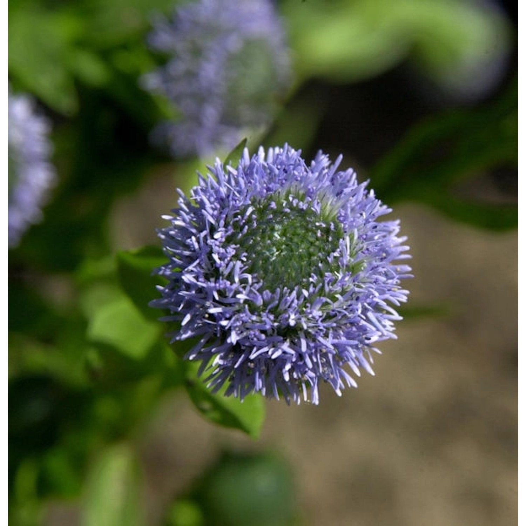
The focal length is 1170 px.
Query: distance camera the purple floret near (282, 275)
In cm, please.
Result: 9.8
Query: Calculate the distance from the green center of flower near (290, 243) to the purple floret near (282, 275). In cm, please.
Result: 0.3
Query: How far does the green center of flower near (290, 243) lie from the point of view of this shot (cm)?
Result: 10.0
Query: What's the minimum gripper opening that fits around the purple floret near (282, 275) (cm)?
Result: 2.2
